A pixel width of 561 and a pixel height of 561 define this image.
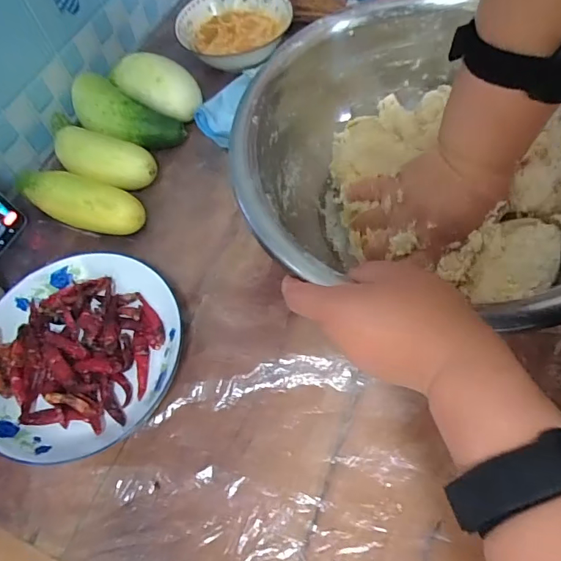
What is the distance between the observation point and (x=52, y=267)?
1.368 feet

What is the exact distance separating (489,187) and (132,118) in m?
0.36

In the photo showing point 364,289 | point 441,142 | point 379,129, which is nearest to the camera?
point 364,289

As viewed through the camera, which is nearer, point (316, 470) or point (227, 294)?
point (316, 470)

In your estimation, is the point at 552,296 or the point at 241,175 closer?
the point at 552,296

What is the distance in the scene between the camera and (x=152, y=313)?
1.331ft

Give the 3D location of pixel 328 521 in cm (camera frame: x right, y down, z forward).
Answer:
(3.6, 17.9, 33.6)

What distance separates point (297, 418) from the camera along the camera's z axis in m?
0.37

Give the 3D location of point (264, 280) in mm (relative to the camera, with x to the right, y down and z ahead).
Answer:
(-16, 0, 432)

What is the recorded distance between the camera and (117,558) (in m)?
0.33

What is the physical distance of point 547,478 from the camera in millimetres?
186

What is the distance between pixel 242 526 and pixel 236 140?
0.30m

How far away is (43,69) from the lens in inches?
19.18

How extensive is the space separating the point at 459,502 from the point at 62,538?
289mm

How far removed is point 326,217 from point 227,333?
6.13 inches

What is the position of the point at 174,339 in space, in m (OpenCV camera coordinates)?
(-0.091, 0.051, 0.388)

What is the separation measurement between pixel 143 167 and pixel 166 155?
0.05m

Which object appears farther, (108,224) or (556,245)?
(108,224)

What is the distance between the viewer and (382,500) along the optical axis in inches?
13.36

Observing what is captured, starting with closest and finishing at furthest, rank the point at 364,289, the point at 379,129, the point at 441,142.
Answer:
1. the point at 364,289
2. the point at 441,142
3. the point at 379,129

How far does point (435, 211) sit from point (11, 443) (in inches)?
14.65

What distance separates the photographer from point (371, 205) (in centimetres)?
38.2

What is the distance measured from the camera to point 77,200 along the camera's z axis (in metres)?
0.43
